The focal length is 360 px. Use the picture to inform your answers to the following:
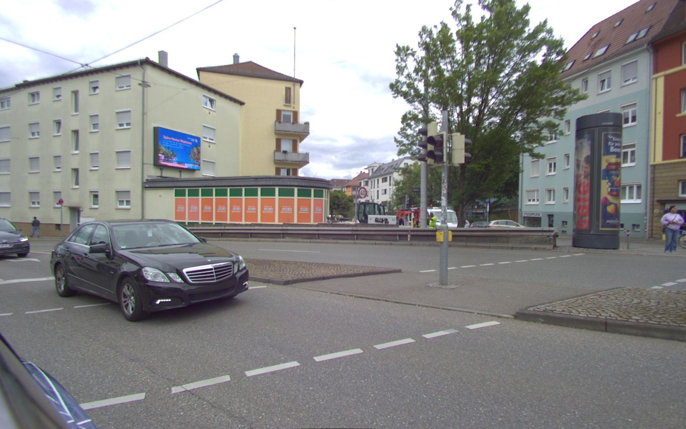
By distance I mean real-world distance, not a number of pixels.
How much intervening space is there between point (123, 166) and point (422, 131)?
26494mm

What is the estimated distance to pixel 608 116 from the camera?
41.7 feet

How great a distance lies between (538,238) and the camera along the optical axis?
13.6 meters

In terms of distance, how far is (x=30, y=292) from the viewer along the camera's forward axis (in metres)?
7.08

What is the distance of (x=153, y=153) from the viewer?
2619 centimetres

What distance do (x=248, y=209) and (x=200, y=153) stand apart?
443 inches

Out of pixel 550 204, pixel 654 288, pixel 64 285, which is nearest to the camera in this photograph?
pixel 654 288

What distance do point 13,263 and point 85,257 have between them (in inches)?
335

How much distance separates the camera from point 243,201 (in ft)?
73.8

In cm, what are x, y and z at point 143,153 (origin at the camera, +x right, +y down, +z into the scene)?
(-1407, -417, 2578)

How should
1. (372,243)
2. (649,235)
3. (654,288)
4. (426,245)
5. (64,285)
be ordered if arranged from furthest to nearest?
(649,235) → (372,243) → (426,245) → (64,285) → (654,288)

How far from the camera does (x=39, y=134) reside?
30305 mm

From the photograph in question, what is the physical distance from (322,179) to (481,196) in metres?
10.9

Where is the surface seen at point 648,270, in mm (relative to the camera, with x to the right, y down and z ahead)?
(7542, 1357, 8650)

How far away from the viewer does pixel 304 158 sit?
3641 cm

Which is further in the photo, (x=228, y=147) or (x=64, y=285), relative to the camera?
(x=228, y=147)

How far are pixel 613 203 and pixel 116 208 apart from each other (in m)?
30.1

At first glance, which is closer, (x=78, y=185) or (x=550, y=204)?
(x=78, y=185)

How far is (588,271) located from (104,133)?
3136 centimetres

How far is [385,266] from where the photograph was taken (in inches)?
390

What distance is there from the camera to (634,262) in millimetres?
10164

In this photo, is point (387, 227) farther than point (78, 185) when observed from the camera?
No

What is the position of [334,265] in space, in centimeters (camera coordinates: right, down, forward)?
(-8, 130, 911)
